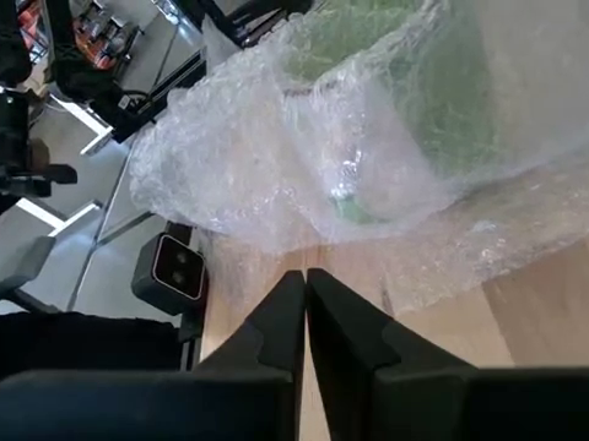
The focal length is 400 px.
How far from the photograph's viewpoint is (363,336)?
2.69 inches

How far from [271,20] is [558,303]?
0.486 metres

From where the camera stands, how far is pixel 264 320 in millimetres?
73

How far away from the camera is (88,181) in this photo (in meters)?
3.053

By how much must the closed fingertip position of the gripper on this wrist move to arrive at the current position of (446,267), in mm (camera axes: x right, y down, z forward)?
(71, 5, 95)

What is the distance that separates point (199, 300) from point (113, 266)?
197.0cm

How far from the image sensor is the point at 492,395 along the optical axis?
0.116 feet

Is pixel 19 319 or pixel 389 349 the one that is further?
pixel 19 319

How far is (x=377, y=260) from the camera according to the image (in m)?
0.231

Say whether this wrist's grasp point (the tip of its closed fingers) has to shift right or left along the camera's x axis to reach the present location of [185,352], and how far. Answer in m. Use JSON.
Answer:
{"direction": "left", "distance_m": 0.084}

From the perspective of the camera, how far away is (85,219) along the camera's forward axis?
8.777 feet

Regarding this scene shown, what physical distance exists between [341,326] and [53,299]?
2.603m

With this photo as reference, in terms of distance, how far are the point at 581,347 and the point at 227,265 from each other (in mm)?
225

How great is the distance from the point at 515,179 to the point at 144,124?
62.8 centimetres

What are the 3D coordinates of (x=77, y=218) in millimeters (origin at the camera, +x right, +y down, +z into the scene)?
(-1558, -14, 2769)

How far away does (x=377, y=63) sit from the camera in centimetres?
14.3

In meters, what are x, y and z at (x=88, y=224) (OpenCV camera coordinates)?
(-1.373, 0.028, 2.578)

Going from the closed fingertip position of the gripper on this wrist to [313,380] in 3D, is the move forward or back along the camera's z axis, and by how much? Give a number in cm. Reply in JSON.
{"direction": "forward", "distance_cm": 10.2}

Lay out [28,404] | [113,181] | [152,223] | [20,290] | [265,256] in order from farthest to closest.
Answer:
[113,181] > [152,223] > [20,290] > [265,256] > [28,404]

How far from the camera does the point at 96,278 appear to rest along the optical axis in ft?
6.800

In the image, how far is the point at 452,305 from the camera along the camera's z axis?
19.1 centimetres

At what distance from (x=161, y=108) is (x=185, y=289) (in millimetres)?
477

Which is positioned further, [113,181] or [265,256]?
[113,181]

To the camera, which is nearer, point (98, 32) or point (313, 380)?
point (313, 380)

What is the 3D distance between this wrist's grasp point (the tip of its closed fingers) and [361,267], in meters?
0.130

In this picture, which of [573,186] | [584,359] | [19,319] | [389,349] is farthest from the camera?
[19,319]

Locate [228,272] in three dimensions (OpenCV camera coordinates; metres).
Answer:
(-0.051, 0.040, 0.304)
